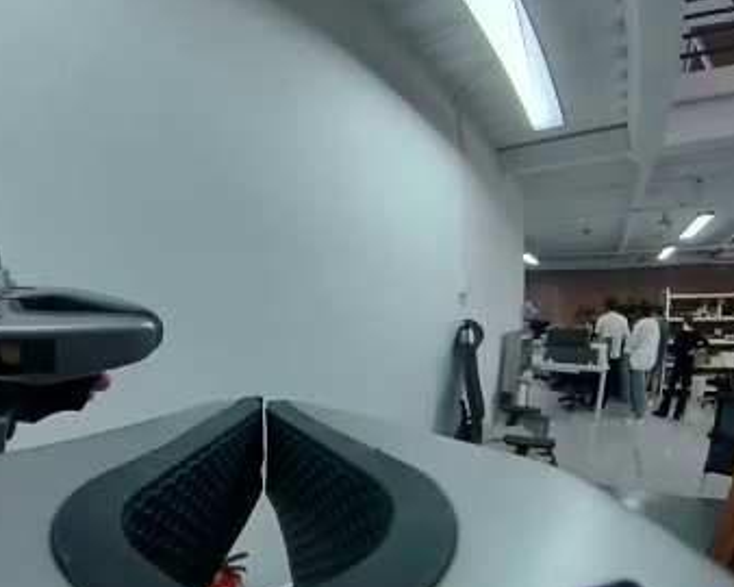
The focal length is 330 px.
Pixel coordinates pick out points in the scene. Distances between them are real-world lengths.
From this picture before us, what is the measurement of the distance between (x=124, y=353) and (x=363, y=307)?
1.119 meters

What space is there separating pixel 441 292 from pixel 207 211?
53.66 inches

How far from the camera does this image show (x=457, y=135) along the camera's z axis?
2.036m

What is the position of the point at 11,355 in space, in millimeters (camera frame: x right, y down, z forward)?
(-150, 36, 91)

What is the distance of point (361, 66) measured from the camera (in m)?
1.196

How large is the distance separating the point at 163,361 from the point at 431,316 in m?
1.318

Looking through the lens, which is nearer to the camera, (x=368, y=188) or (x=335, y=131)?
(x=335, y=131)

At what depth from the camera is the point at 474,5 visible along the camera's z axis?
918 mm

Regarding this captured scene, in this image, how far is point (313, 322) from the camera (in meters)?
1.031

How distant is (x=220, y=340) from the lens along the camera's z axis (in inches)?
30.05

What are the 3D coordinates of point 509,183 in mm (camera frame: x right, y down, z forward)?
(1447, -1028, 3200)

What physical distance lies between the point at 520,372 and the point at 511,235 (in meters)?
1.229

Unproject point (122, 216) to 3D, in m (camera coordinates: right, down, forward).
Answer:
(-0.496, -0.150, 0.536)

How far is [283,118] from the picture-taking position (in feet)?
2.874

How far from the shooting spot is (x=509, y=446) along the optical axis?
5.647 feet

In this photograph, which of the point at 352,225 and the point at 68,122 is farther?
the point at 352,225

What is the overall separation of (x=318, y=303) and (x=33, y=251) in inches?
31.05

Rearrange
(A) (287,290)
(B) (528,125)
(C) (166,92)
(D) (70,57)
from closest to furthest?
(D) (70,57) < (C) (166,92) < (A) (287,290) < (B) (528,125)

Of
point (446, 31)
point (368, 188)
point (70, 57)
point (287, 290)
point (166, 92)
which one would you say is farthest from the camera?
point (446, 31)

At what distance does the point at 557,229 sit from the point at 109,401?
5903mm

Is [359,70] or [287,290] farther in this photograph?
[359,70]

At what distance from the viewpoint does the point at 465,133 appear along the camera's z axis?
2189 millimetres

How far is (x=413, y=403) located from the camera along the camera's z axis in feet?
5.367
